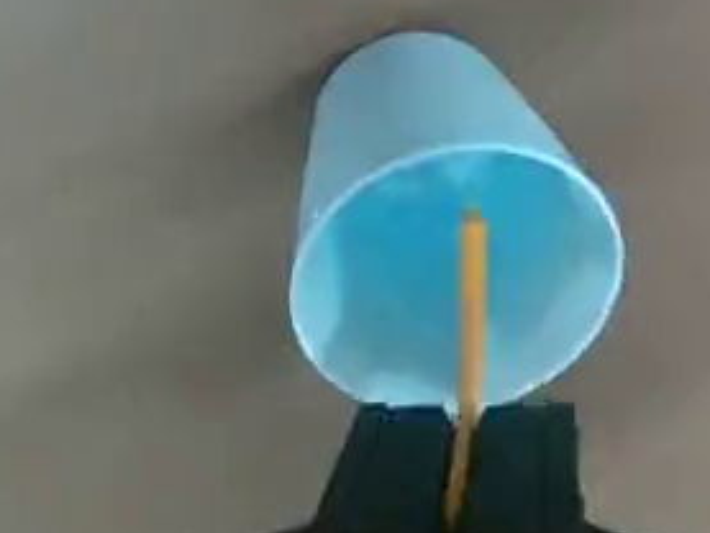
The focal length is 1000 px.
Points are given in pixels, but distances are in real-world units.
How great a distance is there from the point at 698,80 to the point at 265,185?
136mm

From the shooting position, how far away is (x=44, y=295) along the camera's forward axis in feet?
1.036

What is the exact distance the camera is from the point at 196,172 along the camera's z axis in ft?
0.975

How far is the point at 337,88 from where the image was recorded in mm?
263

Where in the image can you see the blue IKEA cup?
(449, 252)

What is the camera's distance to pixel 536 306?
9.50 inches

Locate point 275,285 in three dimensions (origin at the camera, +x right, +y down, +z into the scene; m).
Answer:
(-0.023, 0.005, 0.319)

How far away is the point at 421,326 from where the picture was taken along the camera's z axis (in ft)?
0.822

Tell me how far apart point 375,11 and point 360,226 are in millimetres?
60

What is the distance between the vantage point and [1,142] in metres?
0.289

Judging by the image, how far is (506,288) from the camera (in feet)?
0.837

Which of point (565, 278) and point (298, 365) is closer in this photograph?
point (565, 278)

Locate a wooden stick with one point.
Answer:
(467, 342)

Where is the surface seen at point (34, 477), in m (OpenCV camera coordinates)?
(-0.101, 0.066, 0.351)

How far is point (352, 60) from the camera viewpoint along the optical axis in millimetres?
273

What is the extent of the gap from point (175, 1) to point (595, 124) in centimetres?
12.7

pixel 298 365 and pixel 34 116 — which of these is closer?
pixel 34 116

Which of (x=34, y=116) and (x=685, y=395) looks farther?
(x=685, y=395)

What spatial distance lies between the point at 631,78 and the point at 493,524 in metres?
0.205
